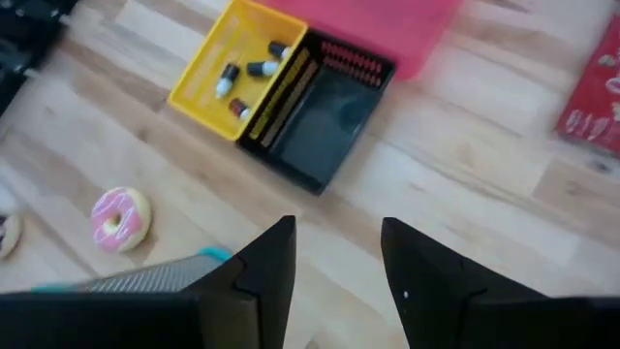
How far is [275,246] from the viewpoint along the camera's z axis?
8.1cm

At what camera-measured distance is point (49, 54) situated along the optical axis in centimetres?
54.1

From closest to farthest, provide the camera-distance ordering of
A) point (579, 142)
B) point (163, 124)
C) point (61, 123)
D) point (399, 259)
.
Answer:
point (399, 259) < point (579, 142) < point (163, 124) < point (61, 123)

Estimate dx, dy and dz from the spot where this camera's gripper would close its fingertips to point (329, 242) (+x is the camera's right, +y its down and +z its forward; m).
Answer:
(0.010, 0.054, 0.239)

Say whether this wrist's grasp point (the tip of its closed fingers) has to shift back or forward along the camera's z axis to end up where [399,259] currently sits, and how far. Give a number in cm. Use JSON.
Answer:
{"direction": "back", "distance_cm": 2.2}

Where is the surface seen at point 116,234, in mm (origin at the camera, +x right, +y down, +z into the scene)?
(-241, 71, 390)

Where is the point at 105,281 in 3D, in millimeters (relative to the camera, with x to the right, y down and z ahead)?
(-144, 73, 219)

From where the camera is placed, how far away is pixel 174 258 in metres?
0.395

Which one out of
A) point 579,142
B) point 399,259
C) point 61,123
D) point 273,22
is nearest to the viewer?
point 399,259

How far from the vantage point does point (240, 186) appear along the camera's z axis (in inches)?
15.41

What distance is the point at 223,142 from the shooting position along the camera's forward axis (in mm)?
411

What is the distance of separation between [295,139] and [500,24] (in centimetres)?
26.2

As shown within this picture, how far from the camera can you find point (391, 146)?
35.1 centimetres

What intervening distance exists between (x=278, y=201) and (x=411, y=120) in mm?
177

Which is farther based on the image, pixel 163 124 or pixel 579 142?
pixel 163 124

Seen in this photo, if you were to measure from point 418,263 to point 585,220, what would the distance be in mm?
314

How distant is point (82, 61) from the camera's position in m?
0.515

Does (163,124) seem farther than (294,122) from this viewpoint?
Yes

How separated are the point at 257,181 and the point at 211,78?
0.147 m

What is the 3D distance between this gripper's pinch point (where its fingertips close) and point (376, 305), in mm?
248

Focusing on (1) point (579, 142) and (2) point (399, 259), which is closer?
(2) point (399, 259)

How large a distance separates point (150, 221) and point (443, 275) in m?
0.423

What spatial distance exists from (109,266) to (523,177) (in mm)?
505

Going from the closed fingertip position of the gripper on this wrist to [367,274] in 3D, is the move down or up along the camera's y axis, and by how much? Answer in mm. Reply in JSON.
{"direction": "down", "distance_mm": 84}

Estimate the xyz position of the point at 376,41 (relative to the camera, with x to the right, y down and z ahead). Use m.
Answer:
(0.080, -0.165, 0.383)

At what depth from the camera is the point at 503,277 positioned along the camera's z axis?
0.213ft

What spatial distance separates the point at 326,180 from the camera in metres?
0.310
